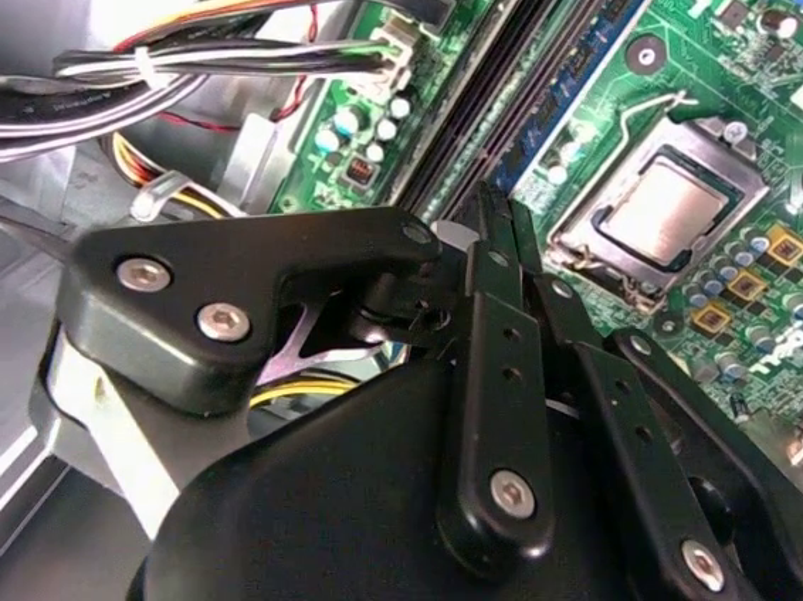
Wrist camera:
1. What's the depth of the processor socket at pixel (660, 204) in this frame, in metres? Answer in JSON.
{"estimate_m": 0.190}
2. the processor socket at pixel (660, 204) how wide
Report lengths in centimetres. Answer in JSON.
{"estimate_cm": 6.5}
